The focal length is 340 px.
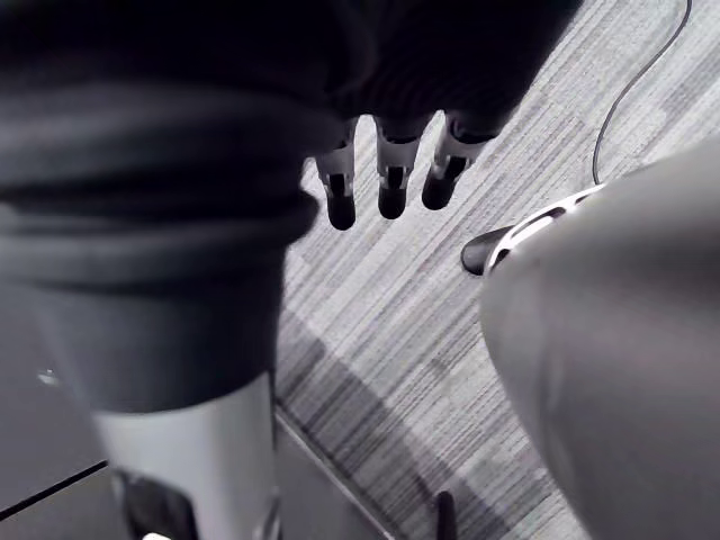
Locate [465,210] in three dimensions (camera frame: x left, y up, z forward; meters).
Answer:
(-0.226, 0.144, 0.680)

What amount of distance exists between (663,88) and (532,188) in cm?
28.0

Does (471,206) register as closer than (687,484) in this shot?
No

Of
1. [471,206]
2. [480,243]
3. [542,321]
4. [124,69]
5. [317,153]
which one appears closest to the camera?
[124,69]

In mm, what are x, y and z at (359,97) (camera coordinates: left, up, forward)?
(-1, 38, 69)

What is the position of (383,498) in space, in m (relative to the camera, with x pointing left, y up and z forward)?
(-0.057, -0.398, 0.627)

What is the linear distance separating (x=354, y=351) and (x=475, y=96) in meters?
0.58

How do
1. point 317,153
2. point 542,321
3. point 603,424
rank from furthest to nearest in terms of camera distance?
point 542,321
point 603,424
point 317,153

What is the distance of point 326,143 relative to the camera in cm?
6.4

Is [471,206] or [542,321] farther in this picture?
[471,206]

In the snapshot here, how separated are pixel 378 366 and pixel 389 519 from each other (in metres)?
0.28

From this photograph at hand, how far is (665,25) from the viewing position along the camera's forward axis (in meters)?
0.60

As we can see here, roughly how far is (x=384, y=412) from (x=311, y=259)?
0.32 m

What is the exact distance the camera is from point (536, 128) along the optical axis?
0.64 meters

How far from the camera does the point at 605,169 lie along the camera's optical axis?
0.62m

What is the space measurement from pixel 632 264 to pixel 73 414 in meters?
0.35

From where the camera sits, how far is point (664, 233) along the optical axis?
13.0 cm

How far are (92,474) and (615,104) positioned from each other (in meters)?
0.89

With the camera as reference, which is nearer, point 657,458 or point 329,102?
point 329,102

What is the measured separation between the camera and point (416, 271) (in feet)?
2.00

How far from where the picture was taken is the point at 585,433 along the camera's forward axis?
0.398 ft

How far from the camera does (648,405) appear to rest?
4.05 inches

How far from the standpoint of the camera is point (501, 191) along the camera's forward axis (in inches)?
26.07
